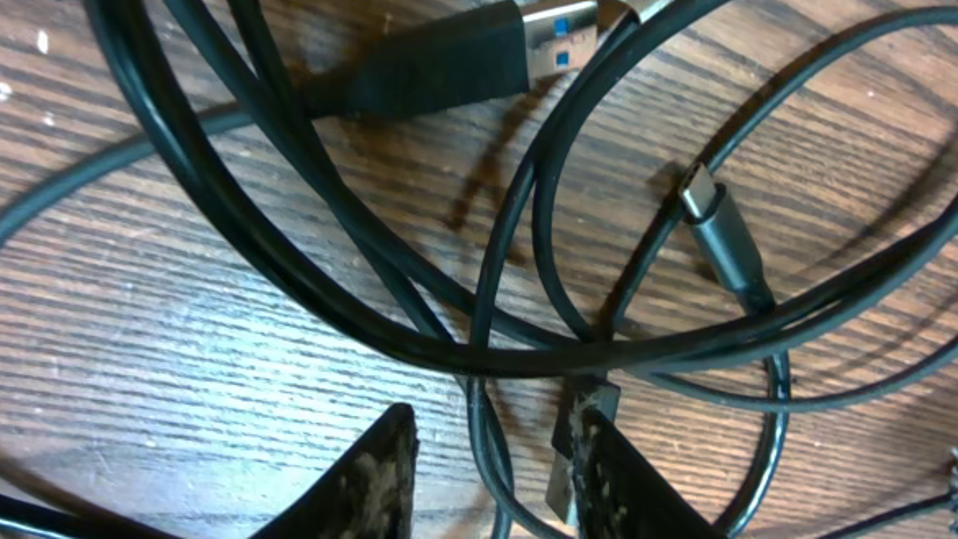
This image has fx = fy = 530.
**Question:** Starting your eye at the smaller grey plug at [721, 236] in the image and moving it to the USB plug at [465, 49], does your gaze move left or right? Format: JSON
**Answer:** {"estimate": "left"}

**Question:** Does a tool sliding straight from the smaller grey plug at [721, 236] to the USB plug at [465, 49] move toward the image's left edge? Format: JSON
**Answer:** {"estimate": "yes"}

